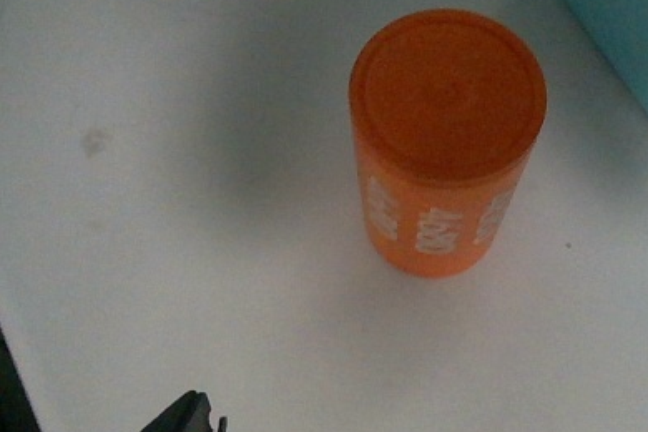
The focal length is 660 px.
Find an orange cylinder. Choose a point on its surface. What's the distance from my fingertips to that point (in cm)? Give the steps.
Where the fingertips would meet: at (449, 397), depth: about 10.0 cm
Orange cylinder: at (447, 87), depth: about 14.9 cm
Ahead = object depth - fingertip depth = 14.9 - 10.0 = 4.9 cm
Right of the fingertips: about 0.3 cm
Down from the fingertips: about -5.9 cm
Distance = sqrt(ahead^2 + right^2 + down^2) = sqrt(4.9^2 + 0.3^2 + (-5.9)^2) = 7.7 cm
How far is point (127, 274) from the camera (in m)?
0.215
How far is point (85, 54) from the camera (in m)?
0.240
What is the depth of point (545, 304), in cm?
21.8
